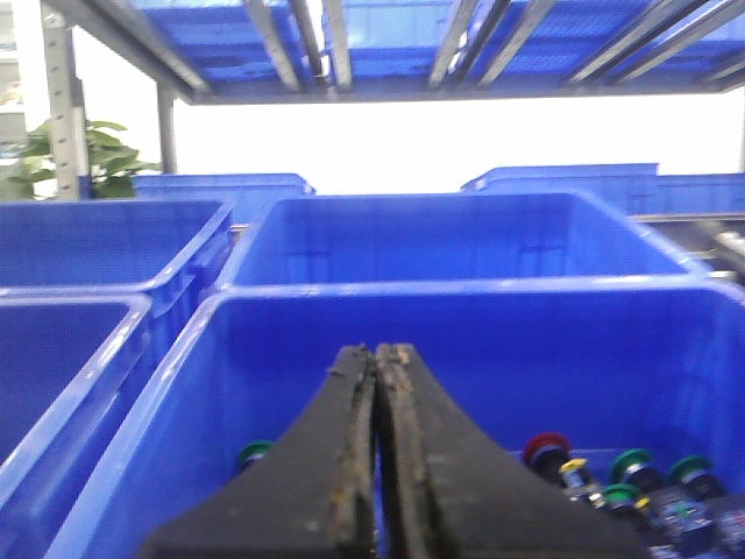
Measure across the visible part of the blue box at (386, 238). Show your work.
Physical size ≈ 43.5 cm
Edges: (237, 243), (650, 231)
Size in pixels = sqrt((650 - 237)^2 + (243 - 231)^2) = 413 px
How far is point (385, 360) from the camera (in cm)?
11.5
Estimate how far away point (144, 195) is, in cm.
127.2
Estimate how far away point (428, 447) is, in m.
0.082
